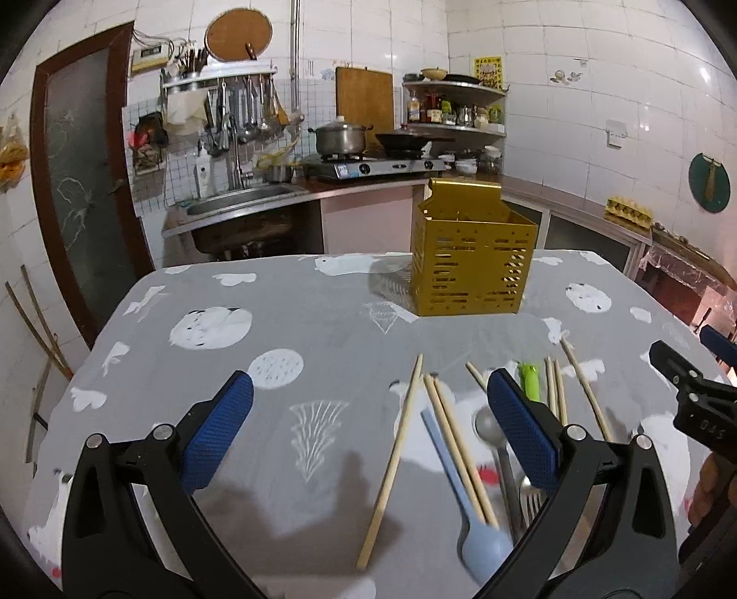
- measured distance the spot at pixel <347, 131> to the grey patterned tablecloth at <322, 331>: 116.3 cm
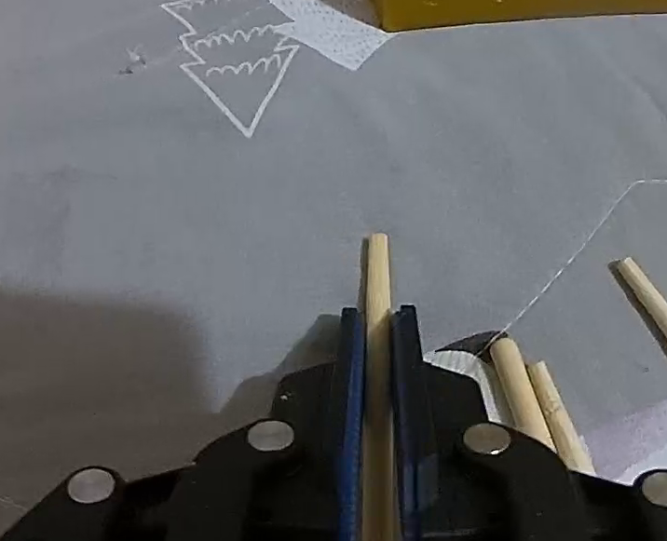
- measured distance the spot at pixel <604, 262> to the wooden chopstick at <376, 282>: 5.8 cm
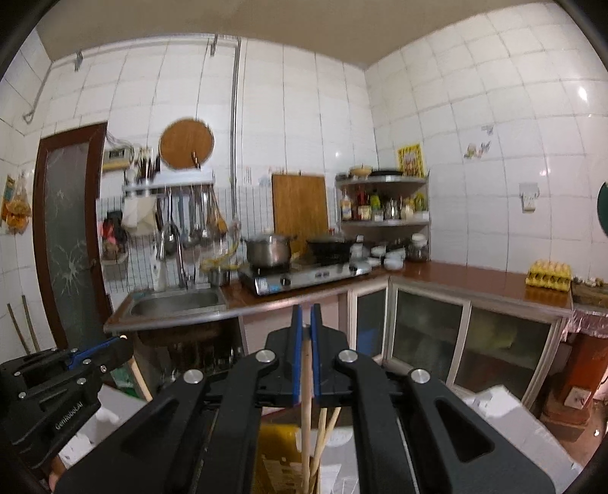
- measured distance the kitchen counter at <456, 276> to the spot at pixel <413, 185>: 83.2 cm
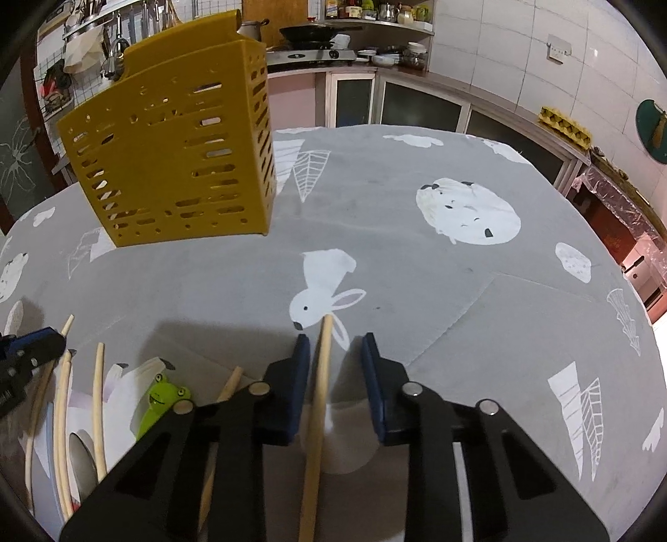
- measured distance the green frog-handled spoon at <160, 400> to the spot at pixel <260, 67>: 19.8 cm
